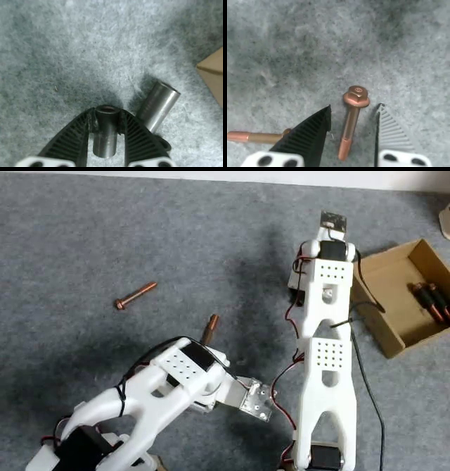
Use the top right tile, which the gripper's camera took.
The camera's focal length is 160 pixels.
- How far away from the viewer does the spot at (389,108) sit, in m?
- 0.128 m or so.
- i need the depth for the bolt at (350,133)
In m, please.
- Maybe 0.133 m.
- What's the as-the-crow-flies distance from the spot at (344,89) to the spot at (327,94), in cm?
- About 1.5 cm.
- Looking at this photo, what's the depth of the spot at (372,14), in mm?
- The depth is 103 mm.
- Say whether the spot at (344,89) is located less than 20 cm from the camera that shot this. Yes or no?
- yes
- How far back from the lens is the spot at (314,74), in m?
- Maybe 0.125 m.
